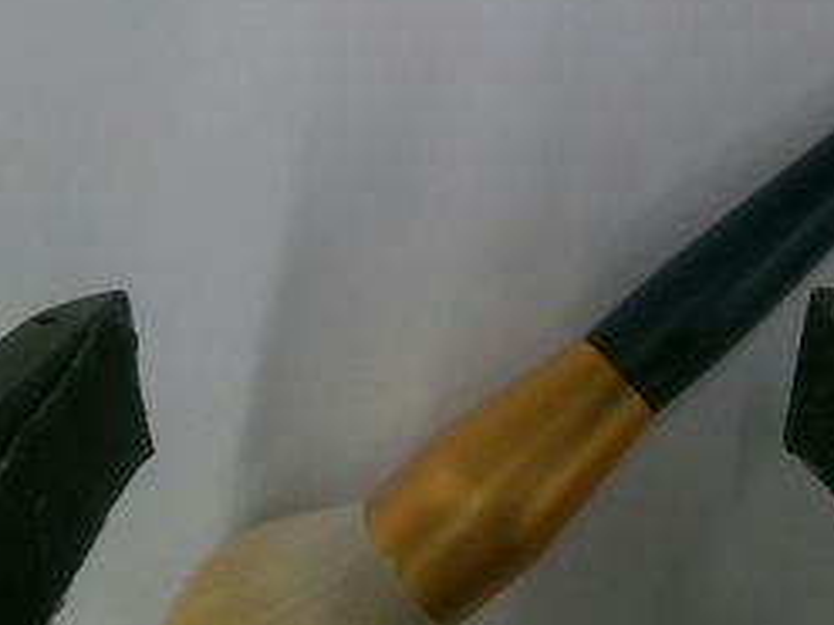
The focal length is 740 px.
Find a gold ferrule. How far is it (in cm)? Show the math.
Location: (481, 501)
Edge pixels: (400, 572), (621, 379)
Apparent span = √((621 − 400)² + (572 − 379)²) = 293 px
Real span ≈ 4.6 cm
Depth = focal length × real span ÷ apparent span = 740 × 4.6 ÷ 293 = 11.6 cm
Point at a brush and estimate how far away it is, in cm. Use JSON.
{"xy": [332, 596], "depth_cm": 11.0}
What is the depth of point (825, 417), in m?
0.088
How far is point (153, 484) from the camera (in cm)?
14.4
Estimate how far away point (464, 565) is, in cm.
11.2
